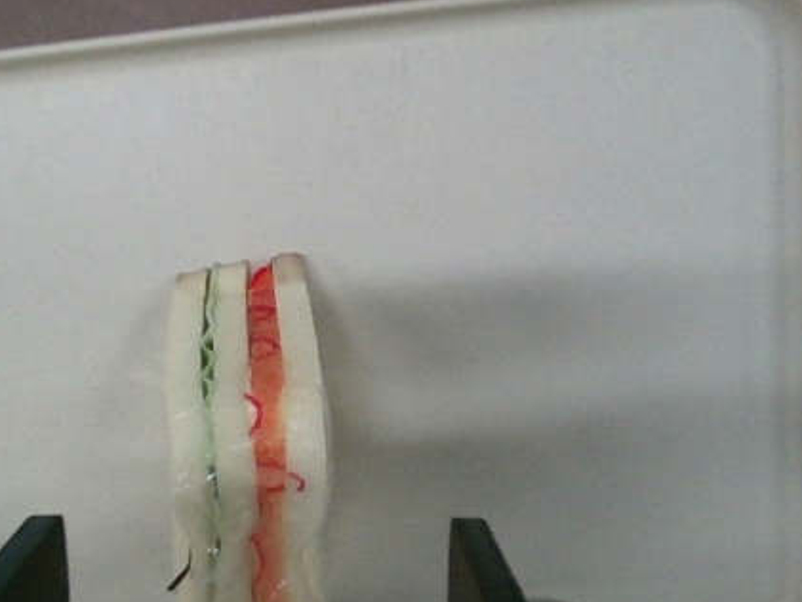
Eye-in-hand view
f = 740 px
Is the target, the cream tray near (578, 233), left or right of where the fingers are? Easy: right.
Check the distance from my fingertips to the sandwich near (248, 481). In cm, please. It's 4.8 cm.
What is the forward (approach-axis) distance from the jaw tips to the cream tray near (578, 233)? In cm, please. Around 11.8 cm to go.
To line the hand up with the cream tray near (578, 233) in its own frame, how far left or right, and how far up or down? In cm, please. The gripper should go 10.8 cm to the right and 5.8 cm up.
